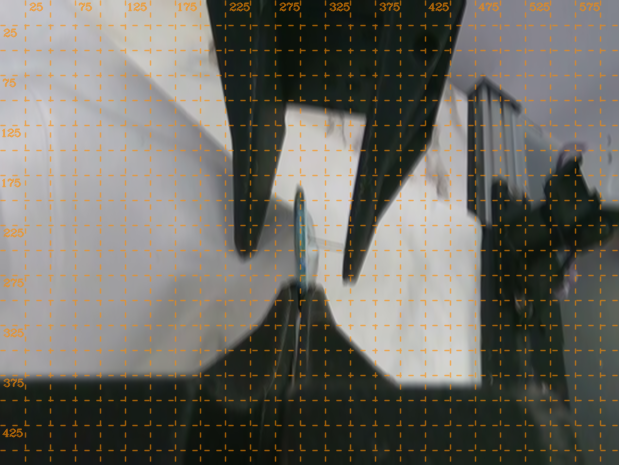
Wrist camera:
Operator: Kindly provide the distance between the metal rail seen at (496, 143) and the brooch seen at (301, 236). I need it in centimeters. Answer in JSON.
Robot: {"result_cm": 63.9}
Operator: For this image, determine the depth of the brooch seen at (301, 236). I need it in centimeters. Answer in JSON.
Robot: {"result_cm": 14.6}
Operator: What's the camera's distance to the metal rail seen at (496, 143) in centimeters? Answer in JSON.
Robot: {"result_cm": 70.0}
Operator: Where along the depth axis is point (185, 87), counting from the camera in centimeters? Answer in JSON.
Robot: {"result_cm": 42.4}
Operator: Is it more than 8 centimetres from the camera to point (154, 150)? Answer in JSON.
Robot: {"result": true}
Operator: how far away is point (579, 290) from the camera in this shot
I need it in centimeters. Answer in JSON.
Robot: {"result_cm": 62.8}
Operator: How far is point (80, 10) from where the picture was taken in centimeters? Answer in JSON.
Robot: {"result_cm": 40.2}
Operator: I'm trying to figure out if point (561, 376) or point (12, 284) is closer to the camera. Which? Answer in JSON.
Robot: {"result": "point (12, 284)"}
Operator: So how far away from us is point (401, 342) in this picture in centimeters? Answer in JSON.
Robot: {"result_cm": 42.2}
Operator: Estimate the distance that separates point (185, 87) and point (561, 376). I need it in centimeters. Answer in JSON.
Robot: {"result_cm": 50.8}
